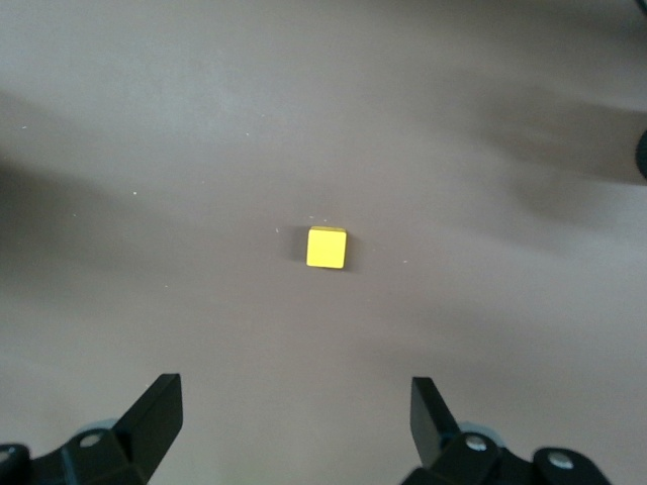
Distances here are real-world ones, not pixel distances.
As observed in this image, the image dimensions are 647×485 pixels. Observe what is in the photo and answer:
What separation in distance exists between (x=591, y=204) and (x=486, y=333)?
0.235 m

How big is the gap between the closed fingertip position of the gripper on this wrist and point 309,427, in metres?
0.516

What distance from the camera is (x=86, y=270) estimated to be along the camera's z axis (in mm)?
604

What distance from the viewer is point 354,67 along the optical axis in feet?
1.755

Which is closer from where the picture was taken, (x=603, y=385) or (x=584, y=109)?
(x=584, y=109)

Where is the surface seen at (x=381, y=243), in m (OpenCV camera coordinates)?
(0.081, -0.002, 0.572)

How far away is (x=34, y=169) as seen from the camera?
0.583 m

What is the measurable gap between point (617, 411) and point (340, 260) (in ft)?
1.597

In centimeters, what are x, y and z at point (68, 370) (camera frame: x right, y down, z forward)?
(-42.1, 20.6, 63.2)

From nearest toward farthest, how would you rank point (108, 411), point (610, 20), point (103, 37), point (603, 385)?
point (610, 20), point (103, 37), point (603, 385), point (108, 411)

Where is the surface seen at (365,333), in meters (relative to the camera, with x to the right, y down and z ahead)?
(0.060, 0.136, 0.594)

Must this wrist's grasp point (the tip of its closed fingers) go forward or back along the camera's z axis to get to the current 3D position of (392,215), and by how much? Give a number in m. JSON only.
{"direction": "forward", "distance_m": 0.400}

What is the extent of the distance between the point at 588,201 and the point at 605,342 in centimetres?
21.2

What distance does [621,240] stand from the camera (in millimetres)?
550

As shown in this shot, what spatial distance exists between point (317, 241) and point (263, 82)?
23.7cm

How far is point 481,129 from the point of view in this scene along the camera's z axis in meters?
0.538

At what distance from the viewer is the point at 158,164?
0.571m

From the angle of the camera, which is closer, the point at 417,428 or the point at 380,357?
the point at 417,428

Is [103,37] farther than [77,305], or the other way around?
[77,305]

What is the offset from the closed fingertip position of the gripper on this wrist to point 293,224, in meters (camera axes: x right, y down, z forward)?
(-0.037, -0.088, 0.411)

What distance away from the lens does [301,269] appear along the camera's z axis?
0.585 m

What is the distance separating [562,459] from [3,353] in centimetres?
80.4

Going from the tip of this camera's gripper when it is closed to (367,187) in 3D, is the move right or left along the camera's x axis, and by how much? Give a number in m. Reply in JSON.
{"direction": "right", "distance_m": 0.070}

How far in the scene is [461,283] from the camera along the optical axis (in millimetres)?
573

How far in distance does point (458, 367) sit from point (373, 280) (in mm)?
188

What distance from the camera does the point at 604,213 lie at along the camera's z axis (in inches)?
21.47

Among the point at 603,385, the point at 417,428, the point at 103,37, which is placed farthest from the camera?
the point at 603,385
